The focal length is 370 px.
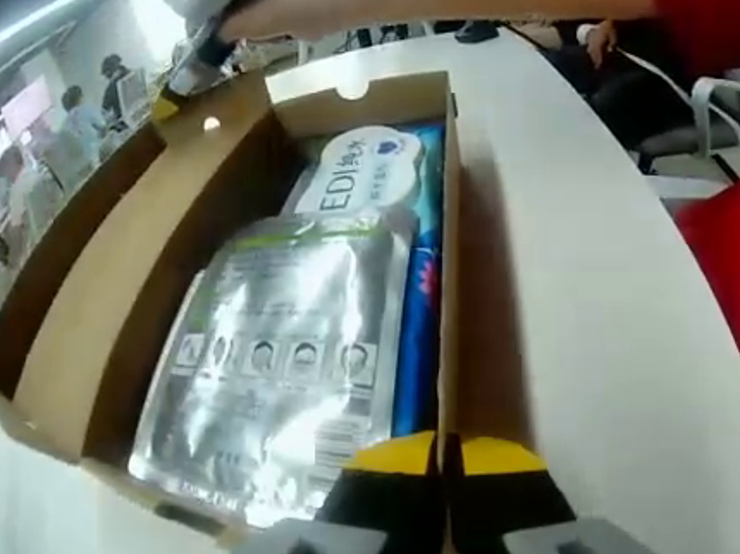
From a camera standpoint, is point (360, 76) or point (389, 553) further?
point (360, 76)

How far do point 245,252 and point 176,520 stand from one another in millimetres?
144

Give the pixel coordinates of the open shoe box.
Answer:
(54, 308)

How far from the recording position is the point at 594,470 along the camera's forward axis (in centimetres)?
13.3

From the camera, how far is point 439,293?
0.166 m

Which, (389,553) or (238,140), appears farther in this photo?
(238,140)

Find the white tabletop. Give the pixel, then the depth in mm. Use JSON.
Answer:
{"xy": [601, 324], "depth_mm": 180}

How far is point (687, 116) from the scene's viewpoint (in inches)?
20.28

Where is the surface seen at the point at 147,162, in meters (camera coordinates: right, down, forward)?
(-0.237, -0.115, 0.314)

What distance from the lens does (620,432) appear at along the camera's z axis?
0.139m

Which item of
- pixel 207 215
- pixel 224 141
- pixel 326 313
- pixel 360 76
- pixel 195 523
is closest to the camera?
pixel 195 523

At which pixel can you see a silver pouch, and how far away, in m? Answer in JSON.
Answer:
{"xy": [279, 360], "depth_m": 0.149}

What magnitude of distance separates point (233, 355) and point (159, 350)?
0.056m

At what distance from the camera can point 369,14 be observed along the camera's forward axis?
8.94 inches

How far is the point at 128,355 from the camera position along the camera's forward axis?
15.3 centimetres

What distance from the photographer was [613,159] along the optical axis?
10.39 inches

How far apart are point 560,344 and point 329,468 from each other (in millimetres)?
142

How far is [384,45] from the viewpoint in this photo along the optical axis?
2.236ft

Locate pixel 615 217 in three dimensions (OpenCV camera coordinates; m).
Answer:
(0.180, -0.045, 0.223)

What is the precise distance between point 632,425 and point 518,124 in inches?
12.22
